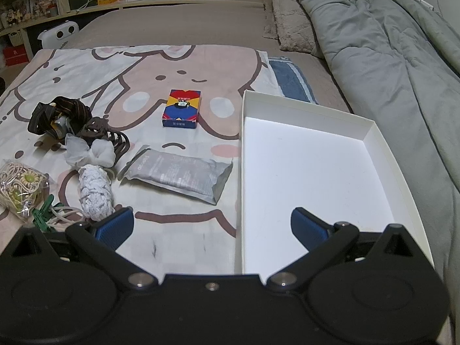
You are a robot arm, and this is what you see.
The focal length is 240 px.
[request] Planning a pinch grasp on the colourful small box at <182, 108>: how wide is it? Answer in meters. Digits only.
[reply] 0.059
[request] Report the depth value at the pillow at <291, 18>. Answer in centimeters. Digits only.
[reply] 70.5
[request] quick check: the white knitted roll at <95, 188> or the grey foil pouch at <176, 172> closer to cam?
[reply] white knitted roll
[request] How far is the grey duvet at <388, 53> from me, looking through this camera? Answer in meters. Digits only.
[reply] 0.481
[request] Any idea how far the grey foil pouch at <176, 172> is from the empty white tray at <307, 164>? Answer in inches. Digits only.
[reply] 7.9
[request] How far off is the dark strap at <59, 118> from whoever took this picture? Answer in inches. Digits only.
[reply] 13.8
